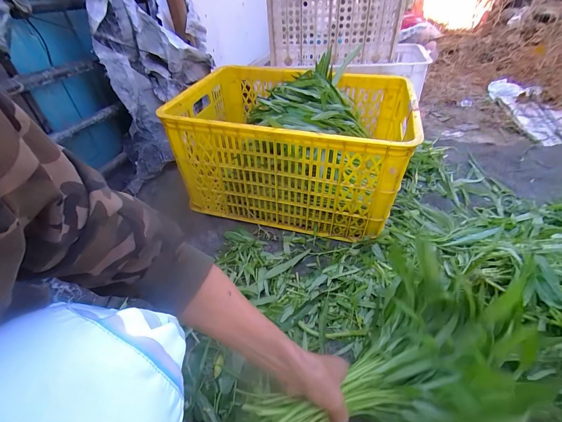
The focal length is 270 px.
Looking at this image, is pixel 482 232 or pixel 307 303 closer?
pixel 307 303

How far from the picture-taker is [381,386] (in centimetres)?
35.6

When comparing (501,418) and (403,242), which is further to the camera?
(403,242)

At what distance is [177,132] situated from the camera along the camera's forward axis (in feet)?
2.100

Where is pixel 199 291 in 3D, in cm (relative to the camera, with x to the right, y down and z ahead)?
(-9.5, 9.4, 31.0)

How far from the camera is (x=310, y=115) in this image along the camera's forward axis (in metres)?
0.695

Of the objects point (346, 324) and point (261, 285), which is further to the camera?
point (261, 285)

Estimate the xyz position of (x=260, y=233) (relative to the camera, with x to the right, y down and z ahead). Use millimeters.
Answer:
(-58, 63, 747)

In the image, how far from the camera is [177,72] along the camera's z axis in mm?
1043

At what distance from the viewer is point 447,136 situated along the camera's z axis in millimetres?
1100

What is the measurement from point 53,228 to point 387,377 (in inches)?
16.05

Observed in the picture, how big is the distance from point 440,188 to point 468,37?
1902mm

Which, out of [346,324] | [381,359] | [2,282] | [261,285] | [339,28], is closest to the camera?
[2,282]

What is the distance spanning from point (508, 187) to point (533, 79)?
92.0 centimetres

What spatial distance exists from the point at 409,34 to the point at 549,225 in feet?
6.361

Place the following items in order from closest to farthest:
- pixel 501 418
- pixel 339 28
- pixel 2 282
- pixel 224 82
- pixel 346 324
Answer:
pixel 2 282 < pixel 501 418 < pixel 346 324 < pixel 339 28 < pixel 224 82

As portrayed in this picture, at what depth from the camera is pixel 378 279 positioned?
0.620 meters

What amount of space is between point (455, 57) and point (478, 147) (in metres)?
1.018

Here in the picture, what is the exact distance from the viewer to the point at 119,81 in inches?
34.02

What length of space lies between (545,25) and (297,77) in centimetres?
195.3

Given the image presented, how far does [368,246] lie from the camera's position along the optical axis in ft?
2.247

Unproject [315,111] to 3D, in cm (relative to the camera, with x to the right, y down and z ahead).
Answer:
(9.0, -26.2, 70.2)

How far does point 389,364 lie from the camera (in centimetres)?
37.5
